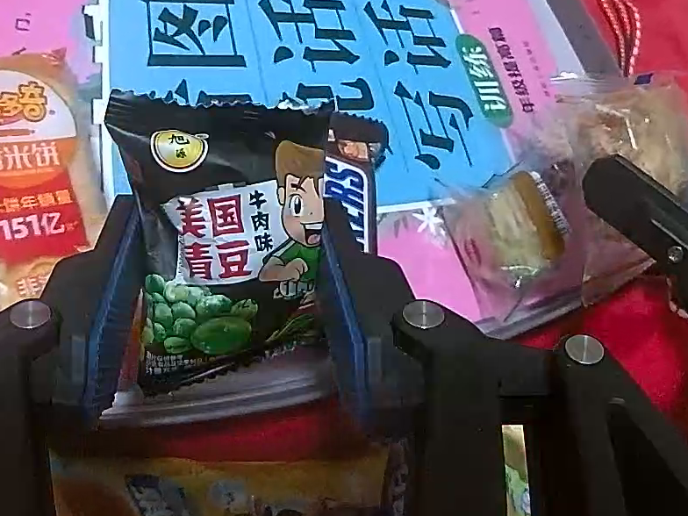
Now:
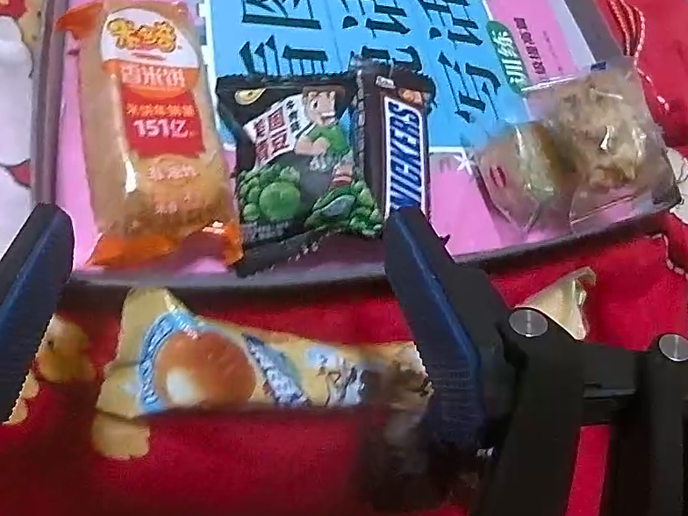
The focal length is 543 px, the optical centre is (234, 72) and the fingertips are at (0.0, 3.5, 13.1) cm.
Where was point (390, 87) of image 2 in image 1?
[329, 140]
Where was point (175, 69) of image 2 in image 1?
[46, 143]
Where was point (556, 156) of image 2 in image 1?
[542, 214]
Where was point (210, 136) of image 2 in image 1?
[96, 222]
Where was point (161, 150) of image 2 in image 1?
[32, 254]
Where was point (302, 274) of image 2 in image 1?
[214, 391]
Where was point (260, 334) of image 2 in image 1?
[156, 467]
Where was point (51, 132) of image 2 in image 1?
out of view
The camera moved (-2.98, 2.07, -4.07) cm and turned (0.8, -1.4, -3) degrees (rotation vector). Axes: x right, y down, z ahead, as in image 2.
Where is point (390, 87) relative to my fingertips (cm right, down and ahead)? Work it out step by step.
Match in image 1: (329, 140)
Lens distortion: small
Without the rotation = (329, 140) rotated by (-0.8, 1.4, 3) degrees = (339, 153)
Disparity in y = 153 − 87 = 66 px
Pixels from centre = 153 − 72 = 81 px
Depth = (focal length × move down − pixels from centre × move ahead) ÷ disparity = (543 × 2.07 − 81 × (-4.07)) ÷ 66 = (1124.01 − (-329.67)) ÷ 66 = 1453.68 ÷ 66 = 22.0 cm
Right of the camera ≈ 6.5 cm
Down from the camera ≈ 0.6 cm
From the fingertips = (right, down, depth) − fingertips = (6.5, 0.6, 22.0) − (0.0, 3.5, 13.1) = (6.5, -2.9, 8.9) cm
Would closing now pinch that exact spot? no
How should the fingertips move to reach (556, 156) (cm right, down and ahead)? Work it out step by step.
Match in image 1: (542, 214)
Lens distortion: too large to triangulate
Estimated depth ≈ 19.9 cm
Right of the camera ≈ 13.7 cm
Down from the camera ≈ 3.6 cm
From the fingertips = (right, down, depth) − fingertips = (13.7, 3.6, 19.9) − (0.0, 3.5, 13.1) = (13.7, 0.1, 6.8) cm
Would closing now pinch that exact spot? no
